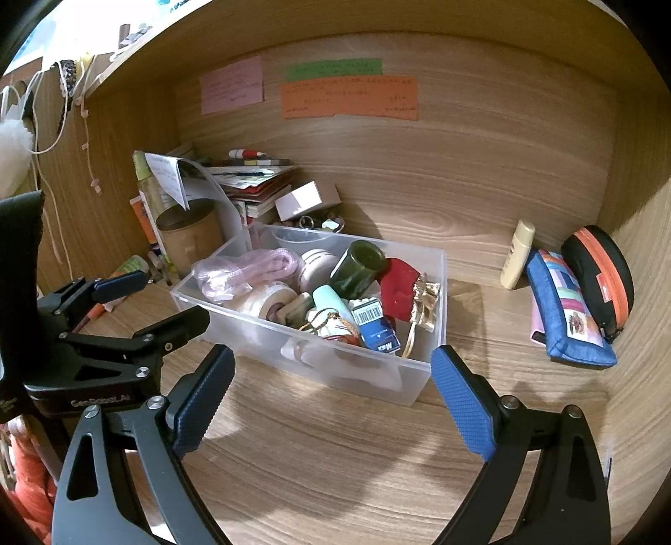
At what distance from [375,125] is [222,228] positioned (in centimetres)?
27.1

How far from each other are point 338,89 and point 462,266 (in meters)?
0.33

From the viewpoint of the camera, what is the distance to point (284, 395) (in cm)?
22.4

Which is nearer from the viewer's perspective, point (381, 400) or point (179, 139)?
point (381, 400)

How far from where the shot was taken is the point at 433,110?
27.0 cm

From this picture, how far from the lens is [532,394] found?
0.621 feet

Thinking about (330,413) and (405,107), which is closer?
(330,413)

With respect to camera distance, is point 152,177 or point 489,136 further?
point 152,177

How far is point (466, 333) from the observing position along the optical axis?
0.27m

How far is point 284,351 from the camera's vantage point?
0.705 ft

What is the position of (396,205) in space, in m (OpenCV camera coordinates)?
(0.098, -0.111, 0.372)

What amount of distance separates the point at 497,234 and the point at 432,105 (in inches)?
8.31

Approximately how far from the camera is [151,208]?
0.32m

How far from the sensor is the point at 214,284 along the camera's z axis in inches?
8.85

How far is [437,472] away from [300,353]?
0.15 metres

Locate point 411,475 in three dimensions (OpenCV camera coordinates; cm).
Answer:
(6.3, 15.5, 15.4)

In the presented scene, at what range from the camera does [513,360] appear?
0.749ft

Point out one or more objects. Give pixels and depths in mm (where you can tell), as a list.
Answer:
- dark green bottle (357, 268): 239 mm
- cream tube (518, 255): 285 mm
- clear plastic bin (424, 369)
- blue barcode box (377, 327): 218 mm
- red pouch (399, 289): 224 mm
